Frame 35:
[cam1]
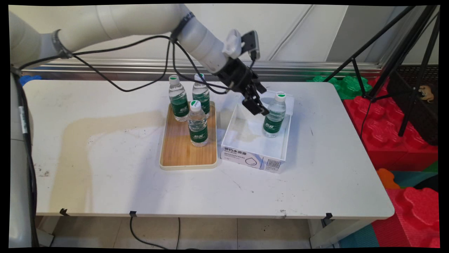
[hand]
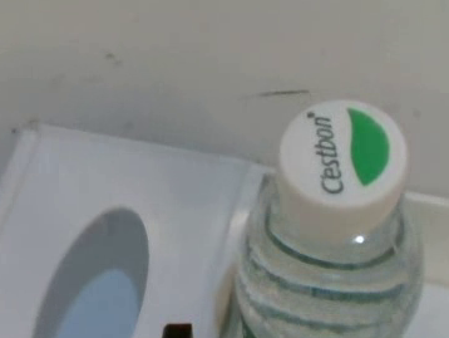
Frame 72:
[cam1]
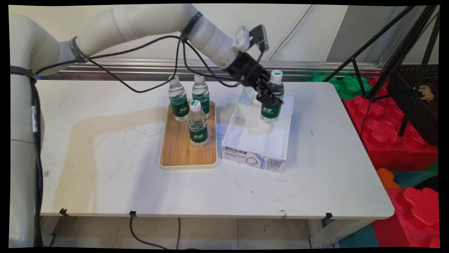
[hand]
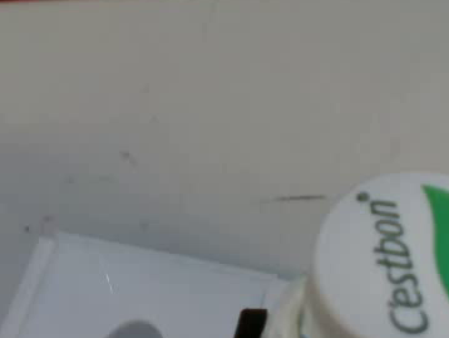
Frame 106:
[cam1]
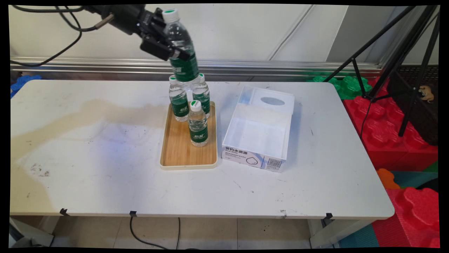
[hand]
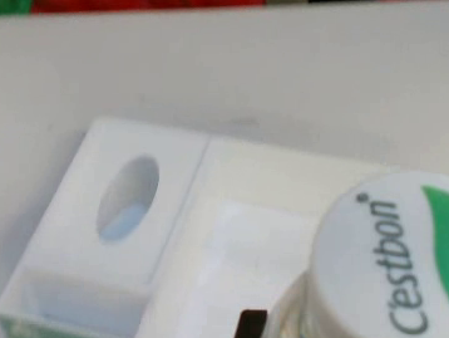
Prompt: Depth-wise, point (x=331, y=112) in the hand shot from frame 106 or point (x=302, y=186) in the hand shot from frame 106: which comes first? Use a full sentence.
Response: Between point (x=331, y=112) in the hand shot from frame 106 and point (x=302, y=186) in the hand shot from frame 106, the one more in the foreground is point (x=302, y=186) in the hand shot from frame 106.

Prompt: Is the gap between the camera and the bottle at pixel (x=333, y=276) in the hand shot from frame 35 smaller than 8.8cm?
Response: No.

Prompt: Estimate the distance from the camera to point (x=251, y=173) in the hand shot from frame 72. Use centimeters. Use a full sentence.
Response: The range from the camera to point (x=251, y=173) in the hand shot from frame 72 is 43.3cm.

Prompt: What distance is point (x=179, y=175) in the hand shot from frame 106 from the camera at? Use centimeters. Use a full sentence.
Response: From the lens, point (x=179, y=175) in the hand shot from frame 106 is about 59.0cm away.

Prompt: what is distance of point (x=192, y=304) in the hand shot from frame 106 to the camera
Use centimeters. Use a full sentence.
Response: The image puts point (x=192, y=304) in the hand shot from frame 106 at a depth of 60.2cm.

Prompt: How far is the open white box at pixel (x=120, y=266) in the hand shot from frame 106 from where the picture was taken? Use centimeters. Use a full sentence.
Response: Relative to the camera, the open white box at pixel (x=120, y=266) in the hand shot from frame 106 sits at a depth of 54.0cm.

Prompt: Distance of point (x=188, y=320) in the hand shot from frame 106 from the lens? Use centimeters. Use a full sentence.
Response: Measured from the camera, point (x=188, y=320) in the hand shot from frame 106 is 59.3cm away.

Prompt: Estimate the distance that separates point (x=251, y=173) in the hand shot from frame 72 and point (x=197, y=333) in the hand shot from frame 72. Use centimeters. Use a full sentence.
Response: A string stretched from point (x=251, y=173) in the hand shot from frame 72 to point (x=197, y=333) in the hand shot from frame 72 would measure 15.2cm.

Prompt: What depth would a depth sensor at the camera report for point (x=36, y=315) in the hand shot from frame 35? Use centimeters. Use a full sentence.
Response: Looking through the camera, point (x=36, y=315) in the hand shot from frame 35 is about 29.3cm away.

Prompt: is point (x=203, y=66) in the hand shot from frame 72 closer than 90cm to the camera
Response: Yes.

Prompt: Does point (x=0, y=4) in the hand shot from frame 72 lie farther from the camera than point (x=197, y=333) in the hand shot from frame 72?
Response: Yes.

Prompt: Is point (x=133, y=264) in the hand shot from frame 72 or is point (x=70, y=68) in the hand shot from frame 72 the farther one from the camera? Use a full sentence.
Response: Of the two, point (x=133, y=264) in the hand shot from frame 72 and point (x=70, y=68) in the hand shot from frame 72, the farther is point (x=70, y=68) in the hand shot from frame 72.

